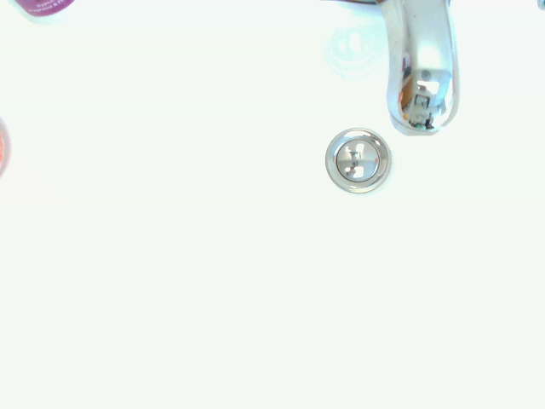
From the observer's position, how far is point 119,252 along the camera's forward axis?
429 mm

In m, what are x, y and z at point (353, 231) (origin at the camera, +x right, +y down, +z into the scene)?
(0.065, 0.026, 0.421)

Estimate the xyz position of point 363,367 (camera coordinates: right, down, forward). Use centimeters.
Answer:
(7.1, 13.4, 41.4)

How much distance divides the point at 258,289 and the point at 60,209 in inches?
7.01

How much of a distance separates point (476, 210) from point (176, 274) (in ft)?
0.81

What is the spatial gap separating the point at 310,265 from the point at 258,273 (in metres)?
0.04

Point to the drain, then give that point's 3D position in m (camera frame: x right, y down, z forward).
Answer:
[358, 161], at (0.068, -0.031, 0.417)

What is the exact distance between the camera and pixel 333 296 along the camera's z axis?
1.374ft

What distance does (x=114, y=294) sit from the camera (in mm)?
427

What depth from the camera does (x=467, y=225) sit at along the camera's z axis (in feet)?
1.37

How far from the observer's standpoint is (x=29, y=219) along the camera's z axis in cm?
43.5

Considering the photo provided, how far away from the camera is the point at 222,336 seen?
421mm

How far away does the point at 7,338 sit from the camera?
16.88 inches

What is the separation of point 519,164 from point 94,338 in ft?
1.22

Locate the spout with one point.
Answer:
(424,77)

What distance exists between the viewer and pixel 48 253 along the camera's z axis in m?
0.43
